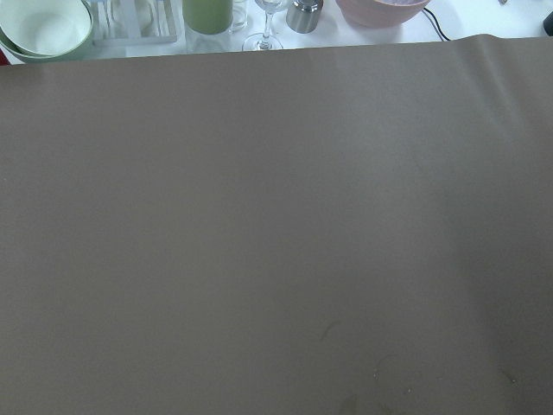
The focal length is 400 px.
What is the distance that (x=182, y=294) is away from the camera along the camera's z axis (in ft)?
1.393

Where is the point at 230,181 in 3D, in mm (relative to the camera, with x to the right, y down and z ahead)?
(-55, -33, 478)

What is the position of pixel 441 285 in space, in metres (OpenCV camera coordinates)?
(0.192, 0.089, 0.470)

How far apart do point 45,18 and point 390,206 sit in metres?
0.574

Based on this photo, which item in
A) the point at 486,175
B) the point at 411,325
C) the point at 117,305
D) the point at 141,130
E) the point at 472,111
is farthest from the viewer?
the point at 472,111

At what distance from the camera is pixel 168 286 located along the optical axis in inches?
16.75

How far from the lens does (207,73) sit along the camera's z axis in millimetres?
528

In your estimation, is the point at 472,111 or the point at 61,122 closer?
the point at 61,122

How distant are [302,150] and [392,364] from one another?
0.268m

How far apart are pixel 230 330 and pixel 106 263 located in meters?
0.149

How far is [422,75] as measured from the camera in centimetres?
58.0

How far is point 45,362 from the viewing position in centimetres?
38.4

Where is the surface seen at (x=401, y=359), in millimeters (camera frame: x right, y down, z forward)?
(134, 161, 434)

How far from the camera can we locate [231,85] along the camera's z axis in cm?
52.6

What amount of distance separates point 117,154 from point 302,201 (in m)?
0.225

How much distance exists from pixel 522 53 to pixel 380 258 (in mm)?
430

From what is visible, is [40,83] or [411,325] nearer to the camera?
[411,325]

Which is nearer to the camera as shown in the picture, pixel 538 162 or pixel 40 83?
pixel 40 83

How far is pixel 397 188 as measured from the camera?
20.02 inches

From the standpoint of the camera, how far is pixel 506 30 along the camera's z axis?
2.614 feet

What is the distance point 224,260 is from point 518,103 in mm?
487

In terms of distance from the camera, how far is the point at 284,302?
17.21 inches

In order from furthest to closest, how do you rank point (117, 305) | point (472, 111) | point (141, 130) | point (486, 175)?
point (472, 111), point (486, 175), point (141, 130), point (117, 305)
